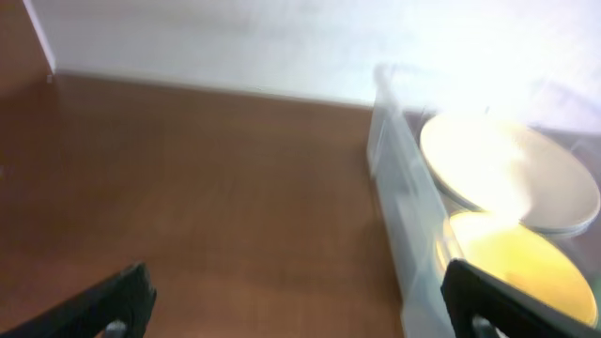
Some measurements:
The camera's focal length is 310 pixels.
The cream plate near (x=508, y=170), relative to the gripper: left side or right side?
right
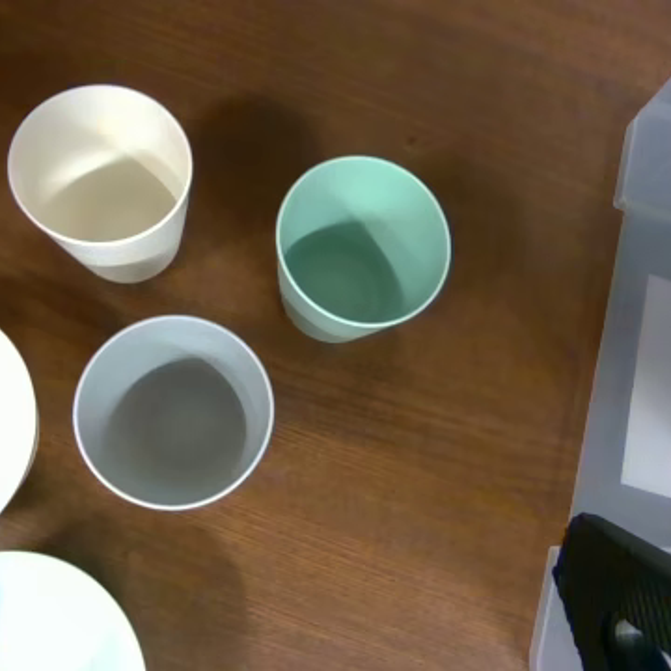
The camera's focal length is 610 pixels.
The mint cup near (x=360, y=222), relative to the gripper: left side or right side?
right
